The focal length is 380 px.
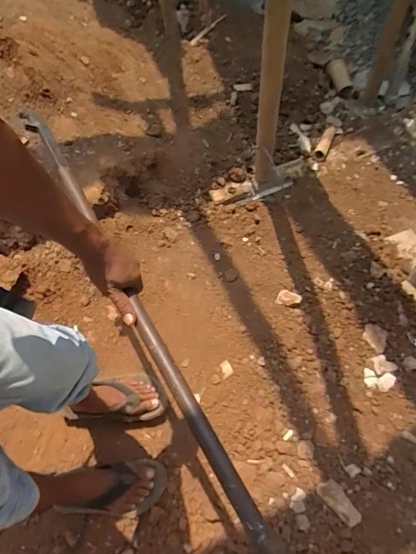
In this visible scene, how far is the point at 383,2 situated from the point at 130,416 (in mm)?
2236

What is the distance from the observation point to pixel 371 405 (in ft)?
3.41

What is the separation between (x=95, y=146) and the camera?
135.9 cm

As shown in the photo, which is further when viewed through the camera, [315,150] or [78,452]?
[315,150]

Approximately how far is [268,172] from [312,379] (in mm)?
783

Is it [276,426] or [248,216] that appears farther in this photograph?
[248,216]

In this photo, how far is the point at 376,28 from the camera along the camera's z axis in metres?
1.89

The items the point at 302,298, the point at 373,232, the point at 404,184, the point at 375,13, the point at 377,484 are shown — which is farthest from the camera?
the point at 375,13

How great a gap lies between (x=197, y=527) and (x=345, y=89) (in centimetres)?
182.2

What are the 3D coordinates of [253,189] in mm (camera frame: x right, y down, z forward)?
(168, -326, 1400)

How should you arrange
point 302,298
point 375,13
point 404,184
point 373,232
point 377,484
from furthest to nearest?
point 375,13 → point 404,184 → point 373,232 → point 302,298 → point 377,484

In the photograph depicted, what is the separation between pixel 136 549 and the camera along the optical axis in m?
0.88

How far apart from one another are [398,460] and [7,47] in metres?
1.86

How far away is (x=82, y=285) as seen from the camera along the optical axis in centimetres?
121.2

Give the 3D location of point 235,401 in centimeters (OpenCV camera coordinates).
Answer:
(7.6, 33.8, 101.9)

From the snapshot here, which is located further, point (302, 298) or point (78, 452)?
point (302, 298)

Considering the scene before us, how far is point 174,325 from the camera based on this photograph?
3.858 feet

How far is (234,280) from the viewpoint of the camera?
1215mm

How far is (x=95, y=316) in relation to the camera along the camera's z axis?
1.17 meters

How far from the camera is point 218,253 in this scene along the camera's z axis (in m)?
1.28

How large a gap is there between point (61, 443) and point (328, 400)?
73.5 cm

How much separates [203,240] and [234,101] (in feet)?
2.13

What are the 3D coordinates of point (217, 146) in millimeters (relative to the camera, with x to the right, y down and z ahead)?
(37, -522, 1510)
